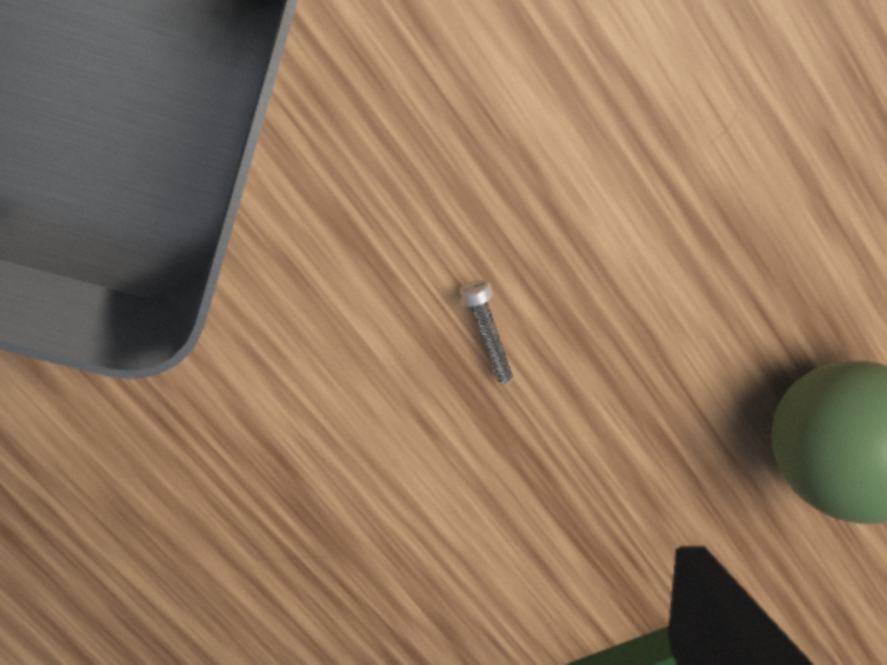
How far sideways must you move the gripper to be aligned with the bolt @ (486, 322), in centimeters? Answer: Right: 7 centimeters.
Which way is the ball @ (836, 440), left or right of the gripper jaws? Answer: Right.
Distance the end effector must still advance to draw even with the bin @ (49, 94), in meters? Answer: Roughly 0.25 meters.
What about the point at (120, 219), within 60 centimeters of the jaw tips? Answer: Yes.
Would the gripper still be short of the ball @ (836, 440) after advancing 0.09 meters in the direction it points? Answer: Yes.
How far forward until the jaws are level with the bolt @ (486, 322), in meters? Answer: Roughly 0.25 meters.
